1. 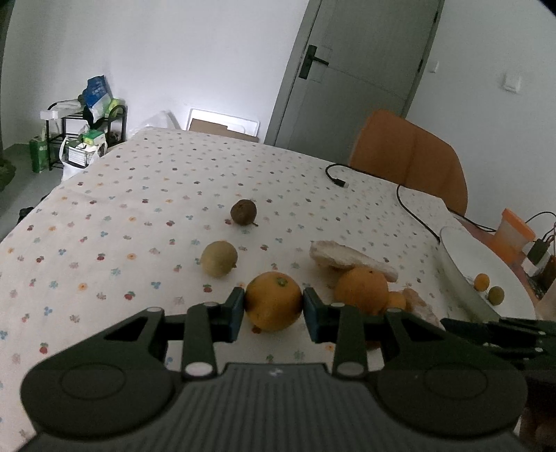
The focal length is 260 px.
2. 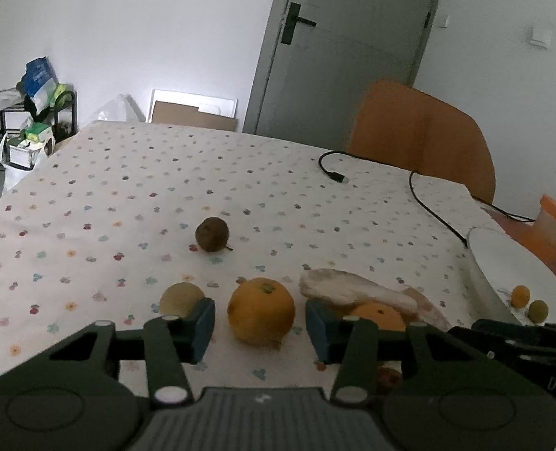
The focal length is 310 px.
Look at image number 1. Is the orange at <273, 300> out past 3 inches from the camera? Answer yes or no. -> Yes.
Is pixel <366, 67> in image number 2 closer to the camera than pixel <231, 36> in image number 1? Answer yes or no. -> No.
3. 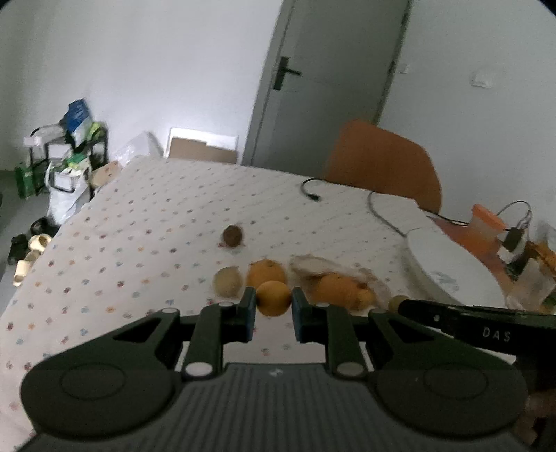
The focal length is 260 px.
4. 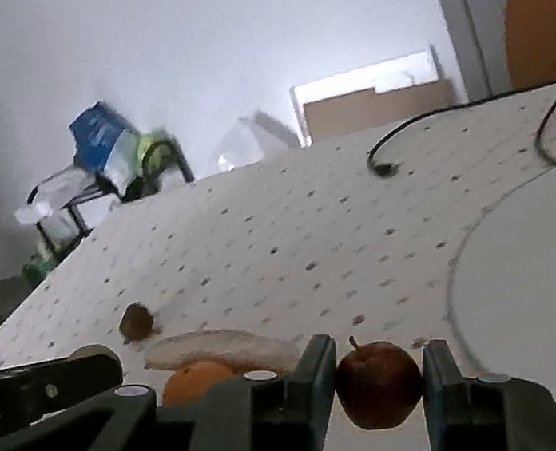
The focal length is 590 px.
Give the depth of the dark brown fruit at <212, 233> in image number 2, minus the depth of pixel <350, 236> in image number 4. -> -7.2 inches.
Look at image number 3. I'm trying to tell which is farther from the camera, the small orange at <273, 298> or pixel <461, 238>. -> Pixel <461, 238>.
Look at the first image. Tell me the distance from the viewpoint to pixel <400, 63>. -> About 50.9 inches.
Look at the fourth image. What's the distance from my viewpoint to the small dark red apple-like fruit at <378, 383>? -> About 4.7 inches.
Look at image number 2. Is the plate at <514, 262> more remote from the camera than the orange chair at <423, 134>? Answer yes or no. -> No.
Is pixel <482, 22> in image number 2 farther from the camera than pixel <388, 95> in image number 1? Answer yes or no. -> No.
